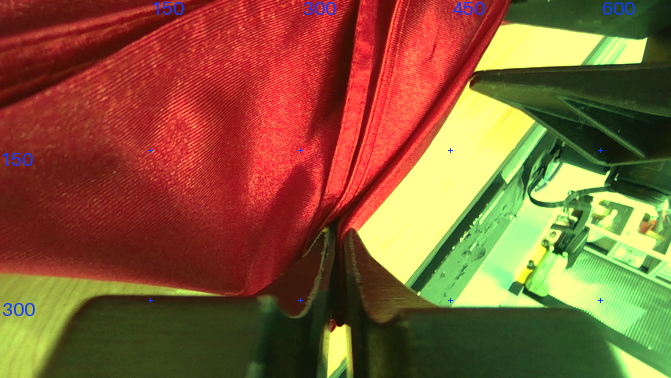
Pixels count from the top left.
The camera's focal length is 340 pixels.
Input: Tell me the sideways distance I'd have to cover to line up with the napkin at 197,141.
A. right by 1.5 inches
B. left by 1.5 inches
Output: B. left by 1.5 inches
